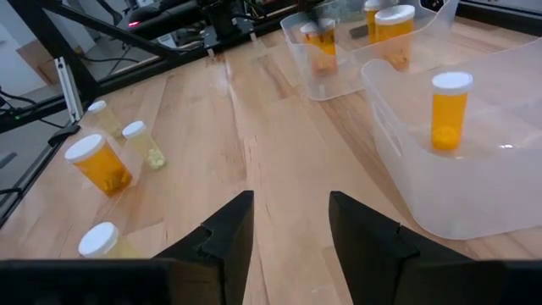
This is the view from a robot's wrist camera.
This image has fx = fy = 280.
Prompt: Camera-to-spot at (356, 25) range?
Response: 51.4 cm

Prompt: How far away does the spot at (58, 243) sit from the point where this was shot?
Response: 30.3 cm

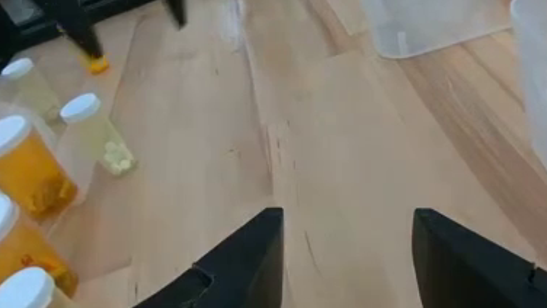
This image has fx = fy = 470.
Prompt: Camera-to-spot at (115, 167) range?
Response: 36.3 cm

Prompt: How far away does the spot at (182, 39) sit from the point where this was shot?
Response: 53.5 cm

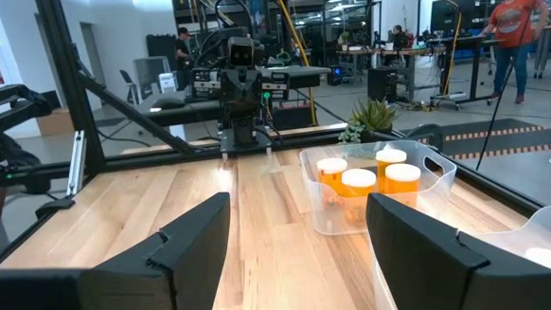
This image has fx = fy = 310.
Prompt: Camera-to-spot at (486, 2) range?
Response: 423.6 cm

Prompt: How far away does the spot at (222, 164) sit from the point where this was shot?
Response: 71.1 cm

